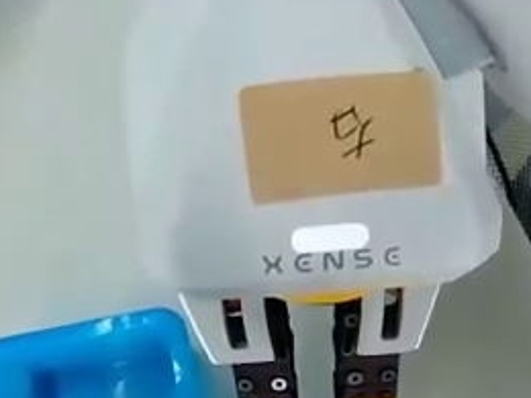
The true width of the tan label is 1.4 centimetres.
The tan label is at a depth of 5.1 centimetres.
